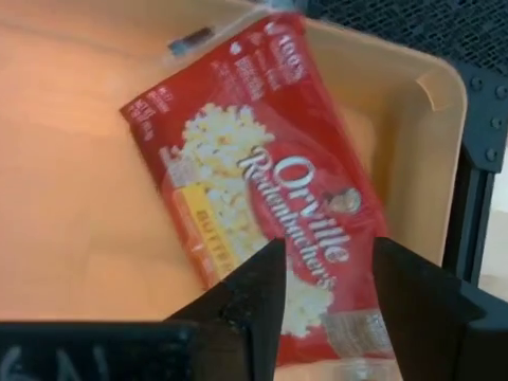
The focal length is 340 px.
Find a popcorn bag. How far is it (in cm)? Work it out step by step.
Pixel: (214, 116)
Edges: (198, 33), (334, 358)
Size in pixels = √((334 − 198)² + (358 − 33)²) = 352 px
Real size ≈ 16.9 cm
Distance = focal length × real size ÷ size in pixels = 340 × 16.9 ÷ 352 = 16.3 cm
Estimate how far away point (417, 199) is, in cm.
17.8
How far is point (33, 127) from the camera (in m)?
0.159
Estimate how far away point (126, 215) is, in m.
0.172
